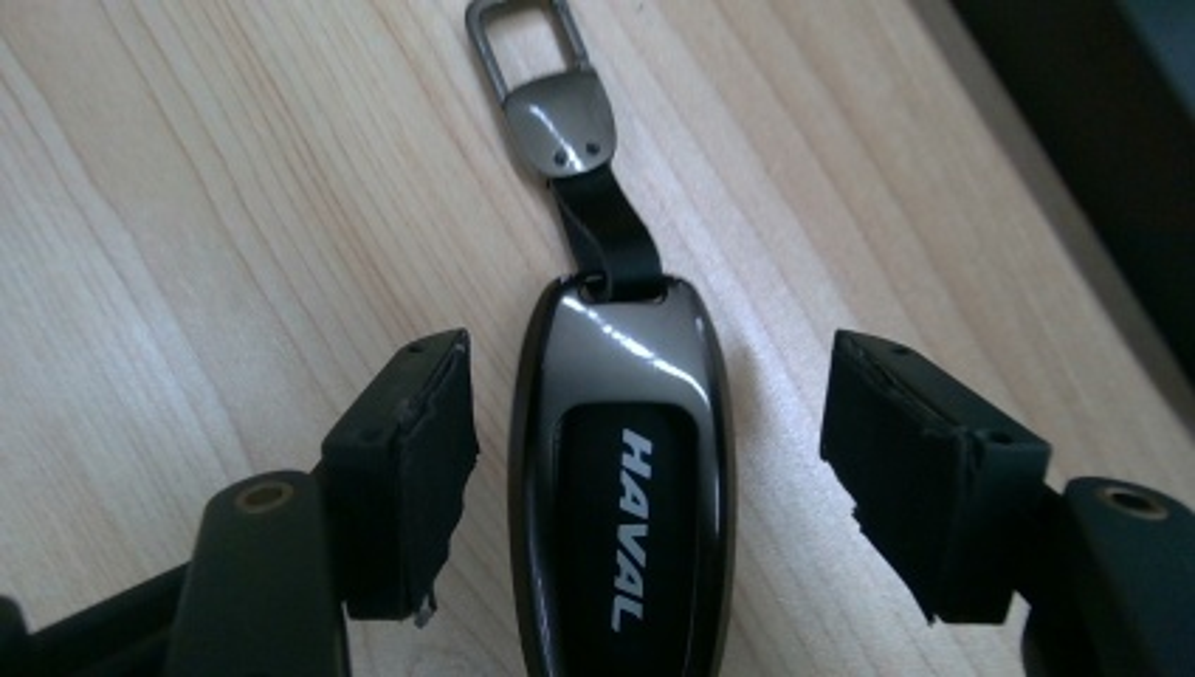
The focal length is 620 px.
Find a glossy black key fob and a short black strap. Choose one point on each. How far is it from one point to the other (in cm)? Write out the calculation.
Glossy black key fob: at (621, 435), depth ≈ 10.8 cm
Short black strap: at (613, 246), depth ≈ 11.1 cm
Gap in the image plane ≈ 3.4 cm
Depth gap = 11.1 - 10.8 = 0.3 cm
Straight-line distance = √(gap in the image plane² + depth gap²) = √(3.4² + 0.3²) = 3.4 cm
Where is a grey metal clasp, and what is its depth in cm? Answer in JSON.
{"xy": [559, 111], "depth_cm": 11.9}
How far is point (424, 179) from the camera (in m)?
0.127
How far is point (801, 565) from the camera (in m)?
0.126
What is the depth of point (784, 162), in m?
0.130
